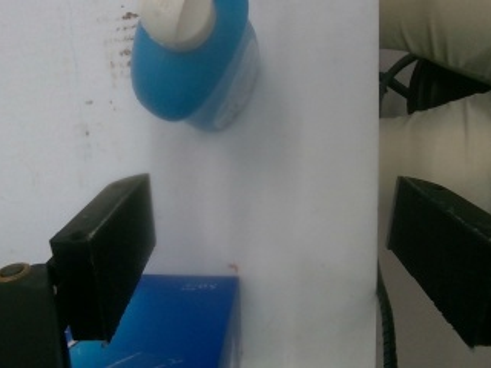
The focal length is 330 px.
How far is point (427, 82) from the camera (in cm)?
53.9
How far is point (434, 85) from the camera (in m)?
0.53
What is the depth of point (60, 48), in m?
0.34
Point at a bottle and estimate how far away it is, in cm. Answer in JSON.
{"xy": [195, 45], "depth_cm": 15.0}
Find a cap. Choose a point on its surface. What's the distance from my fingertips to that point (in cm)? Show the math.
Where the fingertips would meet: pixel (266, 206), depth ≈ 11.4 cm
Cap: pixel (177, 20), depth ≈ 13.8 cm
Ahead = object depth − fingertip depth = 13.8 − 11.4 = 2.4 cm
Right of the fingertips ≈ -3.5 cm
Down from the fingertips ≈ -7.6 cm
Distance = √(ahead² + right² + down²) = √(2.4² + (-3.5)² + (-7.6)²) = 8.7 cm
